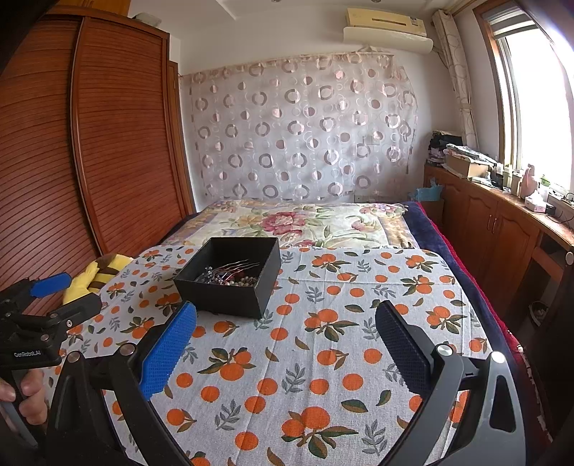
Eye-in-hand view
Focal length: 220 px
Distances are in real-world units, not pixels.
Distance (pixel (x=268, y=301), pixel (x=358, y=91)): 2.1m.
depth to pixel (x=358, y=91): 1.6m.
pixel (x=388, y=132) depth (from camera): 1.7m.
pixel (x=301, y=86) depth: 1.7m.
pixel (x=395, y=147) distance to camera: 1.8m.
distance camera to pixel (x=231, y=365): 0.2m.
